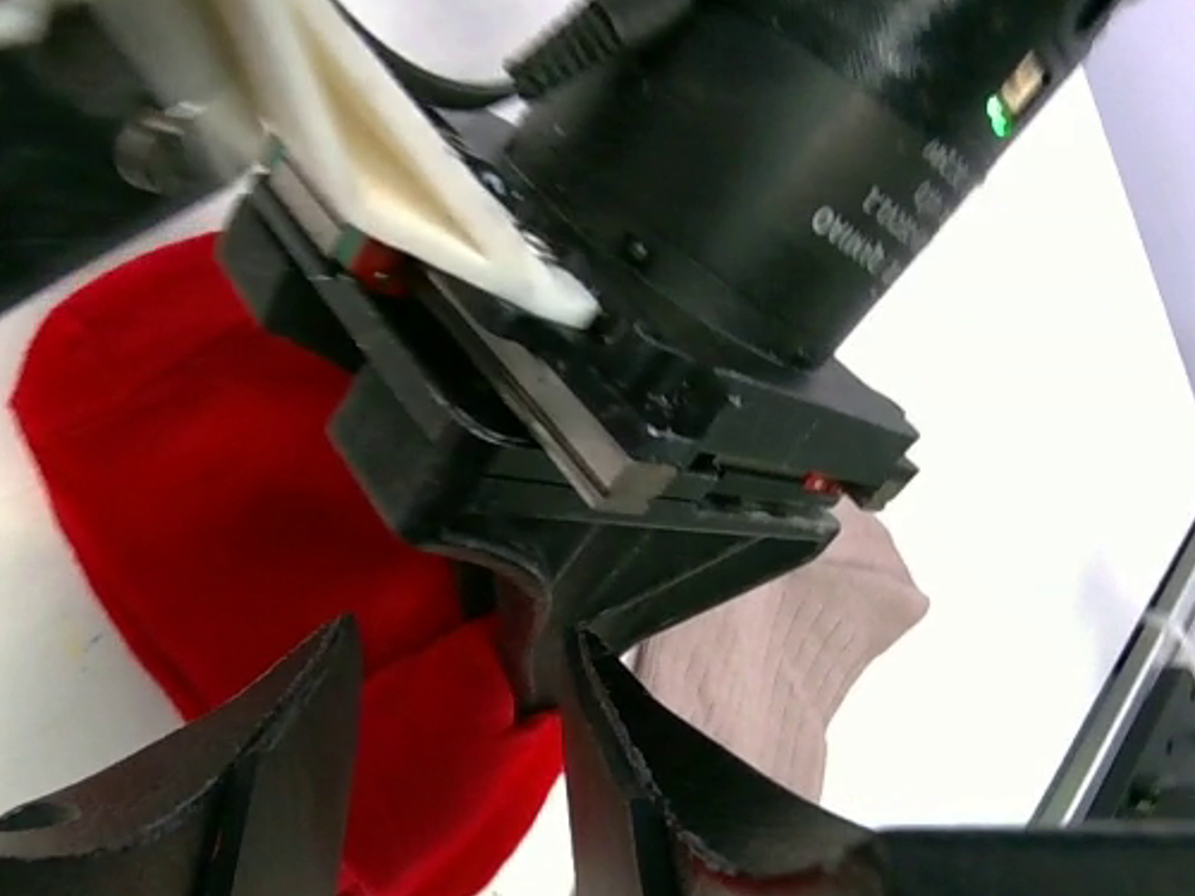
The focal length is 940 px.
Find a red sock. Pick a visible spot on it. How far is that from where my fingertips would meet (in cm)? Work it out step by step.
Where the fingertips would meet: at (458, 645), depth ≈ 14.9 cm
Red sock: at (209, 510), depth ≈ 18.8 cm
Ahead = object depth − fingertip depth = 18.8 − 14.9 = 3.9 cm
Right of the fingertips ≈ -5.2 cm
Down from the fingertips ≈ -2.3 cm
Straight-line distance = √(ahead² + right² + down²) = √(3.9² + (-5.2)² + (-2.3)²) = 6.9 cm
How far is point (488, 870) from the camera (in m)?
0.20
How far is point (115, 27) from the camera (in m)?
0.07
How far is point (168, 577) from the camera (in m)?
0.18
